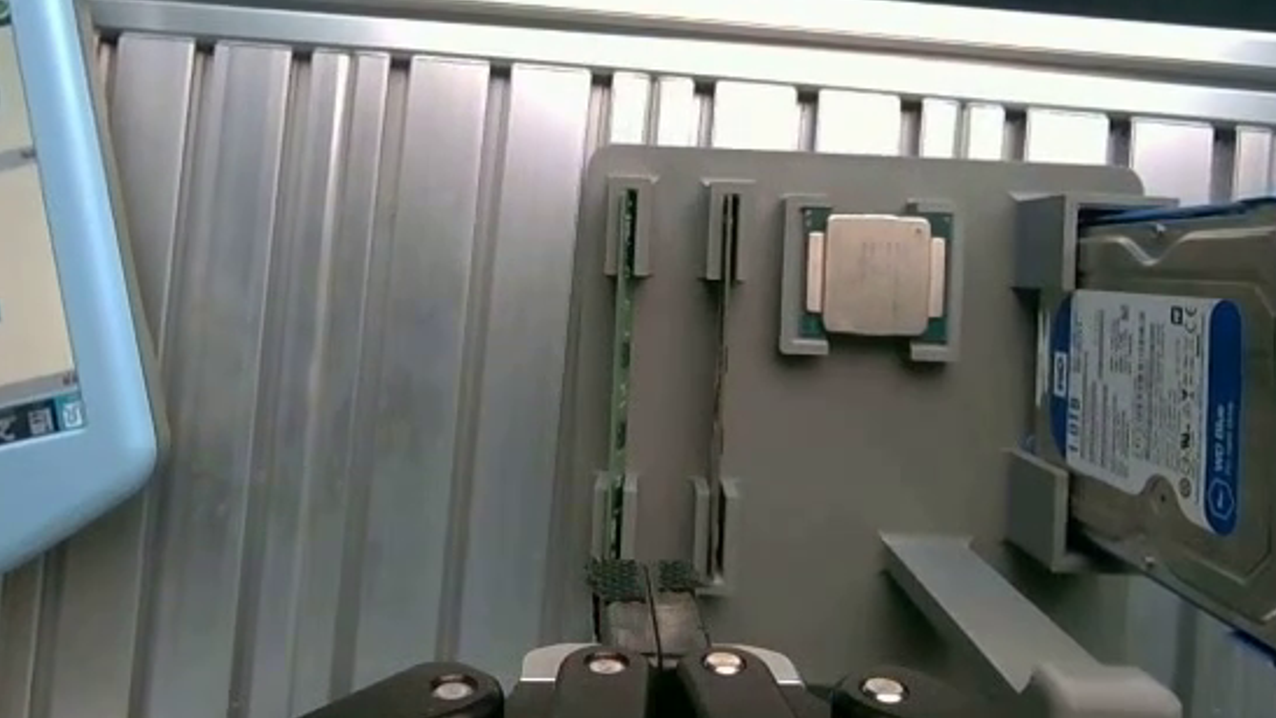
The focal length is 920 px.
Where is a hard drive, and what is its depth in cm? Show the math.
Pixel: (1190, 392)
Edges: (1192, 210), (1192, 600)
Size in pixels = 600 − 210 = 390 px
True size ≈ 10.3 cm
Distance from the camera = focal length × true size / size in pixels = 920 × 10.3 / 390 = 24.3 cm
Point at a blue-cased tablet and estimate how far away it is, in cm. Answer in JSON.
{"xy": [8, 420], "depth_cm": 32.3}
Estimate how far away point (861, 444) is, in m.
0.341
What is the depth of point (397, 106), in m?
0.365
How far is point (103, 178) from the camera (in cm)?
33.0
